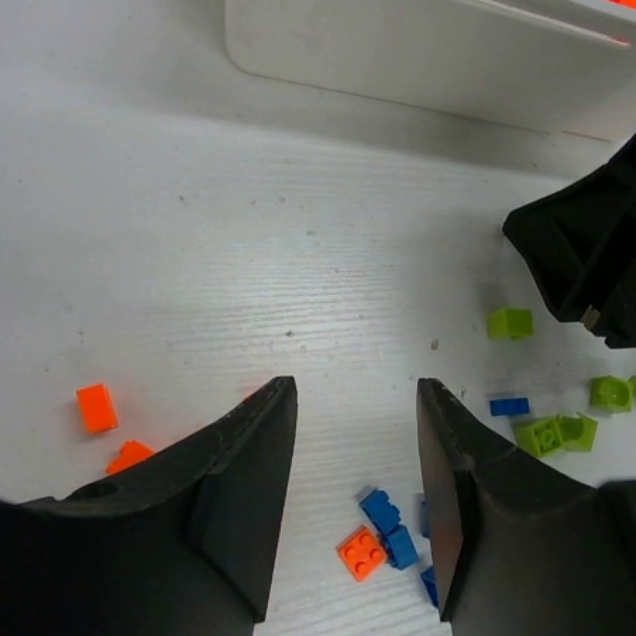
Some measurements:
In the frame, the blue lego at (x=377, y=505) relative to the blue brick at (x=499, y=406) is on the left.
Since the orange brick at (x=361, y=553) won't move, the blue brick at (x=499, y=406) must go to the left in the image to meet it.
Toward the orange brick at (x=361, y=553), the blue brick at (x=499, y=406) must move in the image in this vertical direction: down.
Toward the blue lego at (x=377, y=505), the blue brick at (x=499, y=406) must move in the image in this vertical direction: down.
